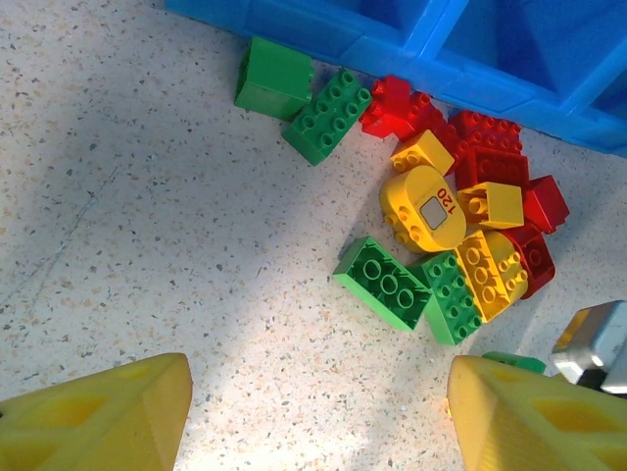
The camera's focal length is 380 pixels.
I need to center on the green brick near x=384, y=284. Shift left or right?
right
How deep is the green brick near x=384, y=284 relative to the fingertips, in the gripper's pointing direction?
15.0 centimeters
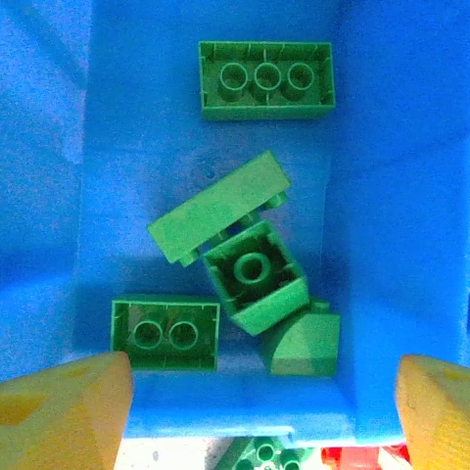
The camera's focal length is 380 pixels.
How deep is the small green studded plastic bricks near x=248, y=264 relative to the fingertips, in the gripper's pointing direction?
7.8 centimeters
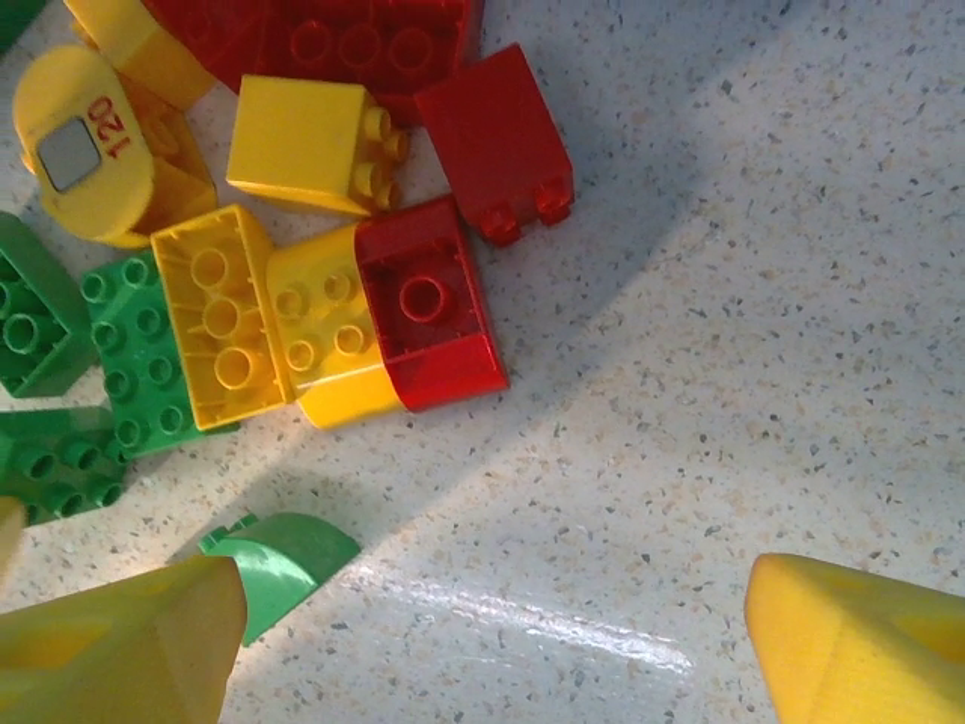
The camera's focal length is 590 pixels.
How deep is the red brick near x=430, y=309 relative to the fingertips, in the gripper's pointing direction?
9.3 centimeters
